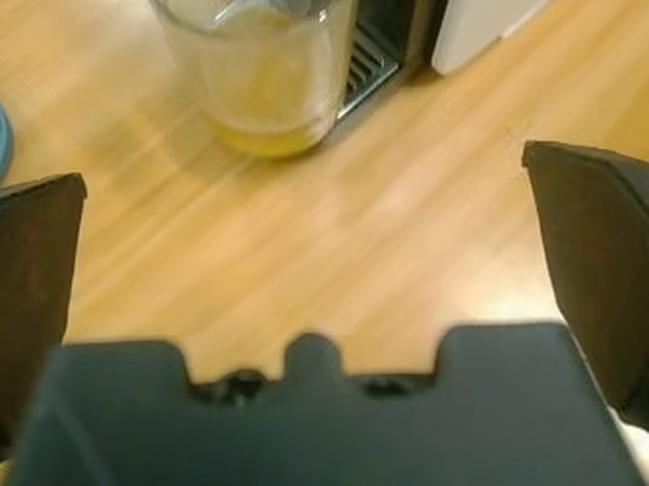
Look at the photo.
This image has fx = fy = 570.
Distance of the spot at pixel (80, 132) from the lens? Answer in millimetres. Answer: 274
Figure out whether the spot at pixel (76, 107) or the spot at pixel (591, 299) is nearer the camera. Answer: spot at pixel (591, 299)
What's the length of the vector from the spot at pixel (80, 132) to the spot at pixel (113, 181)? Answer in millimetres. Answer: 32
Work out how far the spot at pixel (113, 181) is from the camera's viewpoint. Answer in millimetres. Answer: 267
